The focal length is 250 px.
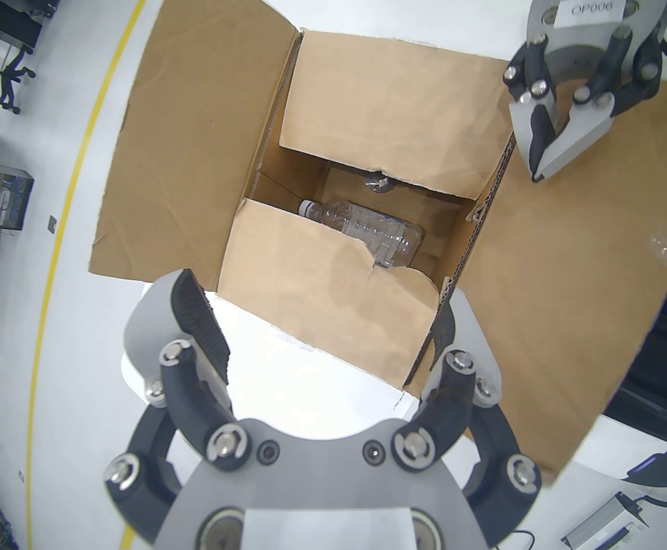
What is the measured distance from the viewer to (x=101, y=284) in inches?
60.58

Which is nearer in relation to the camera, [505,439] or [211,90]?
[505,439]

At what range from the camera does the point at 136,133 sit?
0.216m

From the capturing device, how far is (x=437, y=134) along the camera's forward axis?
239mm

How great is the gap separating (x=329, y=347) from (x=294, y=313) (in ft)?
0.182

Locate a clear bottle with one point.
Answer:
(365,229)

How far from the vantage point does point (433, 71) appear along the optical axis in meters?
0.228

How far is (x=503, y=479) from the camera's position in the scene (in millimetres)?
61

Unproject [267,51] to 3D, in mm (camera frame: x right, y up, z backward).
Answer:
(-63, 247, -259)

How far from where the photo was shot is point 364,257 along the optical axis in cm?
25.3

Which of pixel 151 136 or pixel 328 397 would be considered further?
pixel 328 397

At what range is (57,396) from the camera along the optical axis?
172.4 centimetres

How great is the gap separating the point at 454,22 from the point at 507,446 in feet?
1.709

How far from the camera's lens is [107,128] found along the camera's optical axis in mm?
1516

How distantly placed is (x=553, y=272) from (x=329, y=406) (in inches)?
13.72

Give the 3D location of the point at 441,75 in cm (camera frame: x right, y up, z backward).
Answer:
(11.1, 19.3, -22.6)

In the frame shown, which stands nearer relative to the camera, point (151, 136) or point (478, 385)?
point (478, 385)

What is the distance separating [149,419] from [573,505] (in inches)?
51.72
